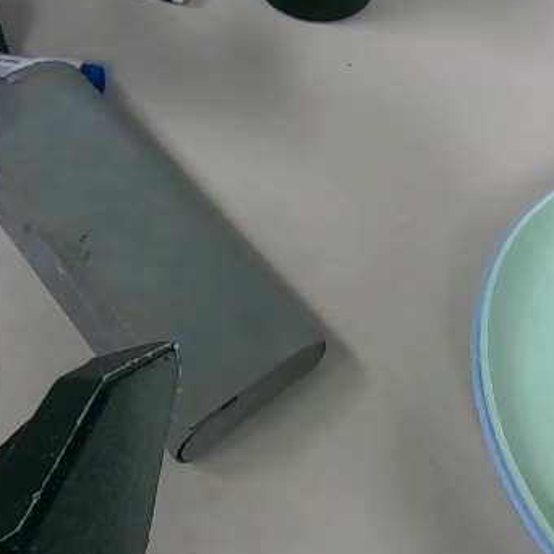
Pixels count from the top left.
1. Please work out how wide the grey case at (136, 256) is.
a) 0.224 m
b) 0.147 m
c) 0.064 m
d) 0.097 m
c
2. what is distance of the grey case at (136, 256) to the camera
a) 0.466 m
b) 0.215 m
b
